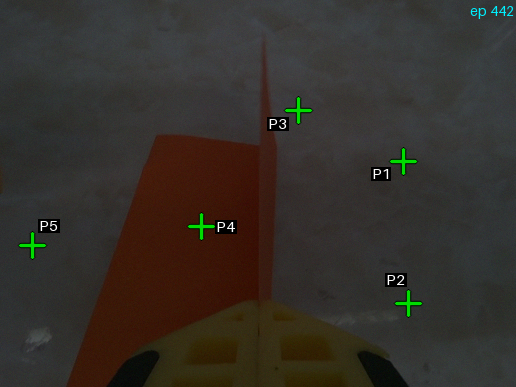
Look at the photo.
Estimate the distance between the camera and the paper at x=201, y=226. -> Somewhere near 197 millimetres.
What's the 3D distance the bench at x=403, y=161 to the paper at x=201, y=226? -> Roughly 179 millimetres in a straight line.
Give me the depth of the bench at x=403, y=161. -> 267 millimetres, roughly.
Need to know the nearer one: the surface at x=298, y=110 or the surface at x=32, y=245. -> The nearer one is the surface at x=32, y=245.
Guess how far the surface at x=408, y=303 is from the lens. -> The camera is 221 millimetres from the surface at x=408, y=303.
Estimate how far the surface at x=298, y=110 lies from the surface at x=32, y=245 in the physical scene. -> Straight line: 221 millimetres.
